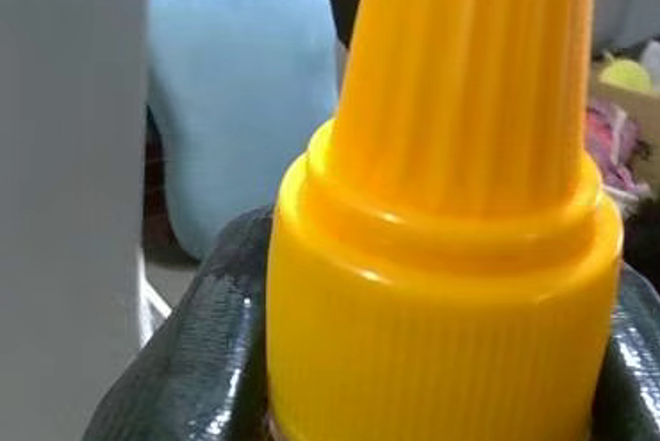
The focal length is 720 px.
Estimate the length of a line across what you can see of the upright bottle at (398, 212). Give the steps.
True size: about 3.0 cm
Edges: (277, 212), (616, 212)
Size in pixels = 616 - 277 = 339 px
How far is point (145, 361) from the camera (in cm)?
6.4
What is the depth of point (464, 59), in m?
0.055
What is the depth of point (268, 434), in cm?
6.6
